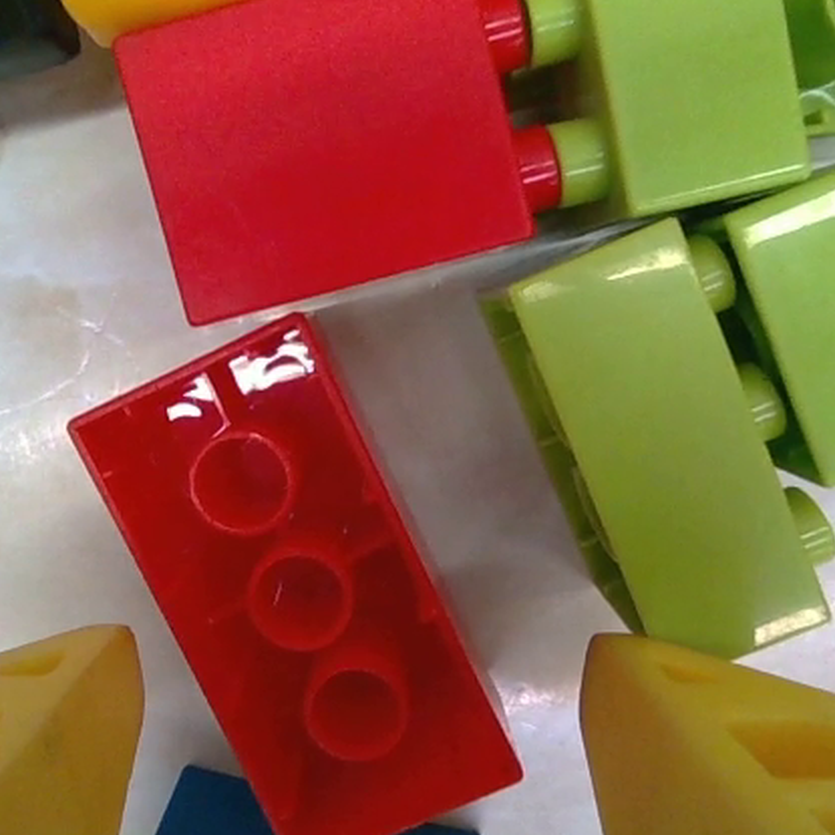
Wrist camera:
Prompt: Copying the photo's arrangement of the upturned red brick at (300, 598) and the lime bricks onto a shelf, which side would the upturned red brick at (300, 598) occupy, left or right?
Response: left

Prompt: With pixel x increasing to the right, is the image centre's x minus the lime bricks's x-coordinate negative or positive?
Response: negative

